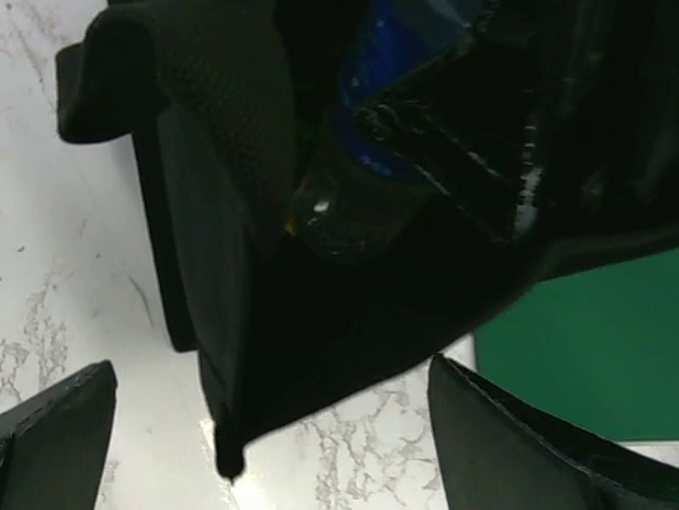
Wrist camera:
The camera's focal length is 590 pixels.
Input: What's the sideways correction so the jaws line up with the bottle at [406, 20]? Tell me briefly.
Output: 1.7 in right or so.
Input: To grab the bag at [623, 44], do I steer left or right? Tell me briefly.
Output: Should be right.
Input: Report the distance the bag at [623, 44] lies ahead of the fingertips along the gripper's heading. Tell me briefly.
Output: Around 1.9 in to go.
